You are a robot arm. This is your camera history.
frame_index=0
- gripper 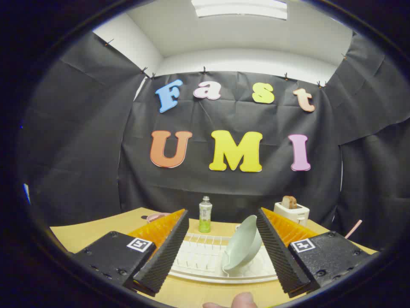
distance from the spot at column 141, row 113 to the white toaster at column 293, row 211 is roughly 1273mm
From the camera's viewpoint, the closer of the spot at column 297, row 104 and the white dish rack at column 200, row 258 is the white dish rack at column 200, row 258.
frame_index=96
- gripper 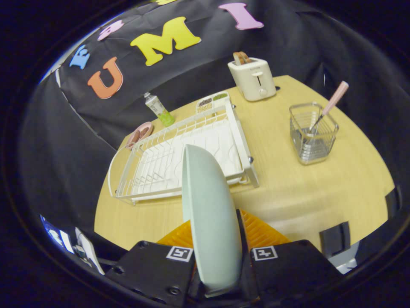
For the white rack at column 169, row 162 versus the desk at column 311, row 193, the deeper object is the white rack.
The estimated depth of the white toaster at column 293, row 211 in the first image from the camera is 452mm.
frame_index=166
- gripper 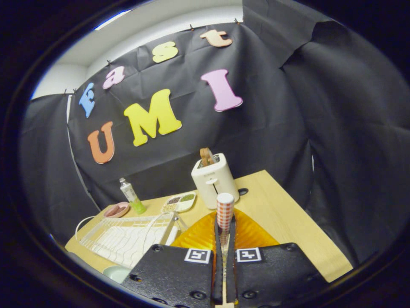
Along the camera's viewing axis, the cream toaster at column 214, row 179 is 411mm out.
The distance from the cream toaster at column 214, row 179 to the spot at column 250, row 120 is 481mm.
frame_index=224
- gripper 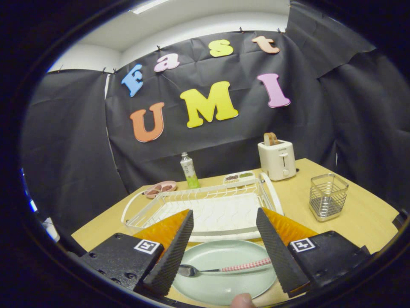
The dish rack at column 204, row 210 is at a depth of 440mm.
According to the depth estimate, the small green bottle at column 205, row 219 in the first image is 571mm from the camera.
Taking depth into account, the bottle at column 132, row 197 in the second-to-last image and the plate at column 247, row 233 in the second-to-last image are 630mm apart.
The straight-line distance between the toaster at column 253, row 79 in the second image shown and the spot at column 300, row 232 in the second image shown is 498mm.
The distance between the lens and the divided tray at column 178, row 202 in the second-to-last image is 573mm.
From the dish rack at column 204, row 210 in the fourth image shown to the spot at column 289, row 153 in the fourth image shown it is 408mm.
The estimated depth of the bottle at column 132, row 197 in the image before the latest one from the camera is 558mm.
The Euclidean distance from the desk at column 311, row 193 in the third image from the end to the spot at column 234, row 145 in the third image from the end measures 237mm.
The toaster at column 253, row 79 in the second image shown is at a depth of 371mm.
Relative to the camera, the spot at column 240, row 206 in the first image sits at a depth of 802mm.
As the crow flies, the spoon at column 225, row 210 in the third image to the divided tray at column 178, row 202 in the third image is 532mm.
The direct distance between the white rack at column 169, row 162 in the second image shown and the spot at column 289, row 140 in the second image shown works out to 363mm.
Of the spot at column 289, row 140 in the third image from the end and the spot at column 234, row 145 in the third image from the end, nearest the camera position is the spot at column 289, row 140 in the third image from the end.
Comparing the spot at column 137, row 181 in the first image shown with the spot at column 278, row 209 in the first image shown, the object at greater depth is the spot at column 137, row 181 in the first image shown.
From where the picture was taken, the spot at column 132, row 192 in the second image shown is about 442mm away.
